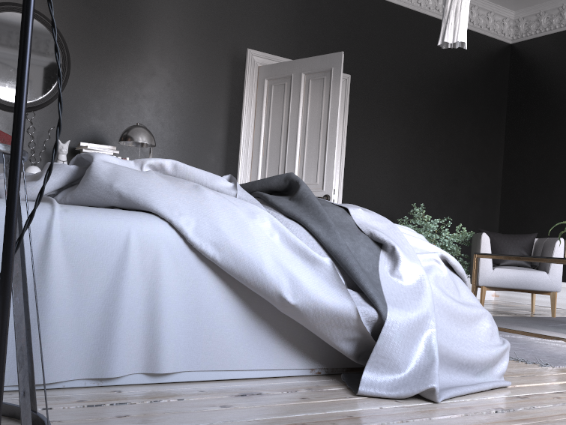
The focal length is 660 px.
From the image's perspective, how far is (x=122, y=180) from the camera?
91.8 inches

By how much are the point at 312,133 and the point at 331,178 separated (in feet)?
1.76

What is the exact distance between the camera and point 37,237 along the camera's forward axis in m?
1.99

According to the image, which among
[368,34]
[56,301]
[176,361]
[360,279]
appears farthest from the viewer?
[368,34]

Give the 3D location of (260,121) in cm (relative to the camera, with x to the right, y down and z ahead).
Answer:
(-24, -94, 694)

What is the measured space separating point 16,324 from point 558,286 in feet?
20.5

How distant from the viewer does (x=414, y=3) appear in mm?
8267

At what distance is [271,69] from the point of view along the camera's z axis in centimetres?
690

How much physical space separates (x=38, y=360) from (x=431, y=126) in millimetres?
7187

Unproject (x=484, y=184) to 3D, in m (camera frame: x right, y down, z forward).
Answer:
(2.70, -0.38, 9.07)

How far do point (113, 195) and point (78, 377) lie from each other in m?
0.63

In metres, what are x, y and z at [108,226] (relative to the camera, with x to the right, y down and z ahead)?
(-0.57, 0.05, 2.13)

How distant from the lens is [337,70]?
635cm

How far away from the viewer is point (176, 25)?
649 centimetres

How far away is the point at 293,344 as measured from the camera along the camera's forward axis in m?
2.54

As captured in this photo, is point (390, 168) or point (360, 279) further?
point (390, 168)

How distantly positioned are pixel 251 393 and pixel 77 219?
2.66ft

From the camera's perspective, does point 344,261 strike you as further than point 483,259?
No

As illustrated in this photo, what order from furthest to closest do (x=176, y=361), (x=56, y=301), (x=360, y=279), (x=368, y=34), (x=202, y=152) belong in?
(x=368, y=34) > (x=202, y=152) > (x=360, y=279) > (x=176, y=361) > (x=56, y=301)

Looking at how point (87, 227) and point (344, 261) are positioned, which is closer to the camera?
point (87, 227)

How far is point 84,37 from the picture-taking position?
5.97 meters

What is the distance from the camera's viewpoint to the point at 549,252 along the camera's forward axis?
6.77m

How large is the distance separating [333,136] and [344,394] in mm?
4228
